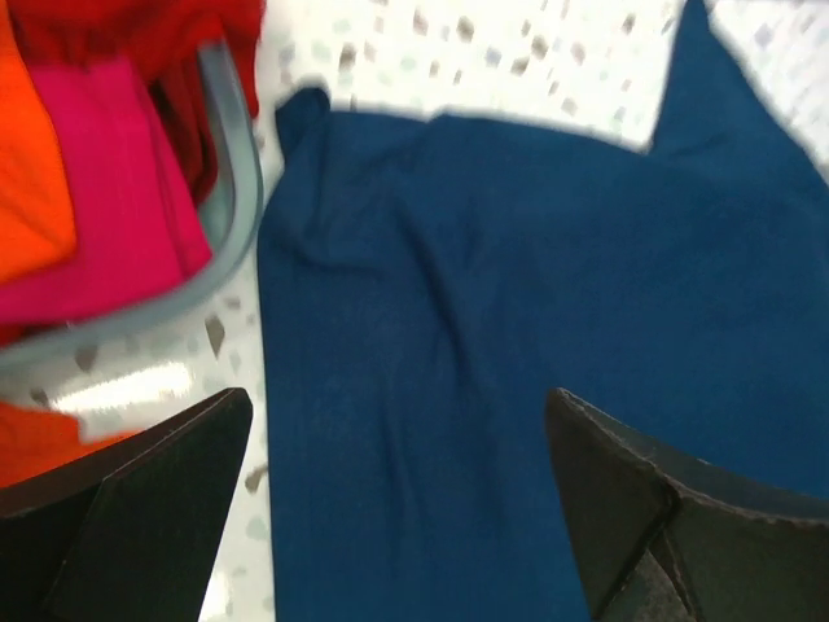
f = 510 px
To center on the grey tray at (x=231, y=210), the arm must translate left.
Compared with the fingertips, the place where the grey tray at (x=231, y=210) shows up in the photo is higher.
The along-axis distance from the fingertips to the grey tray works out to 0.16 m.
